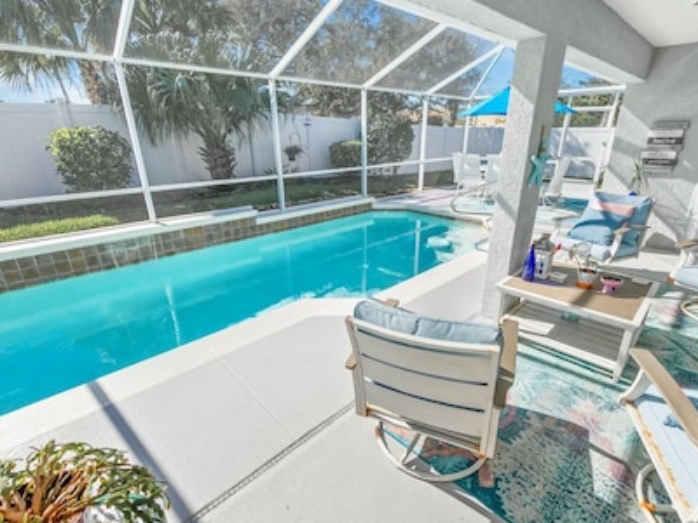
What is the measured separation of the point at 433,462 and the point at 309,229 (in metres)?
5.61

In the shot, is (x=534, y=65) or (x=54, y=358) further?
(x=54, y=358)

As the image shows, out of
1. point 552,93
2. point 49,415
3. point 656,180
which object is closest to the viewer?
point 49,415

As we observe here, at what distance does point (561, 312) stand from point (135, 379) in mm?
3352

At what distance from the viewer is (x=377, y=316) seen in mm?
1518

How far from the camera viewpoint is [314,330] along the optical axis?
2960 millimetres

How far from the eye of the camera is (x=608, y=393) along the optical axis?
88.3 inches

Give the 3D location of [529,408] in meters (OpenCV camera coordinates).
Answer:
(1.12, 0.91, 2.14)

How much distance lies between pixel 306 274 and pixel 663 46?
5.71m

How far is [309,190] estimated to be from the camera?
851cm

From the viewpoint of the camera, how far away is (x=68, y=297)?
471cm

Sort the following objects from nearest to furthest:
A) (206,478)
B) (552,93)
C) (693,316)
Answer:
(206,478), (552,93), (693,316)

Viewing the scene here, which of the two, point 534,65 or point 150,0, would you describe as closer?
point 534,65

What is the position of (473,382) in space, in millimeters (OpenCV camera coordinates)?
(509, 490, 1412)

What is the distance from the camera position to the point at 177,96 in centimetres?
672

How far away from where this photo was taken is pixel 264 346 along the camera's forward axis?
2.77 metres

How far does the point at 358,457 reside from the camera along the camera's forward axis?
184 centimetres

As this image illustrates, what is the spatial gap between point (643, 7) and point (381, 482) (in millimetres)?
4375

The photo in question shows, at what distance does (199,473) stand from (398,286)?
2449 millimetres

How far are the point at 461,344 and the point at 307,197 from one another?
711 centimetres

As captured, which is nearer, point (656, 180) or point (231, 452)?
point (231, 452)

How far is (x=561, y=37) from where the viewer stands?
2569mm

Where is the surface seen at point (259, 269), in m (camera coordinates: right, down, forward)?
(-1.36, 0.13, 5.66)
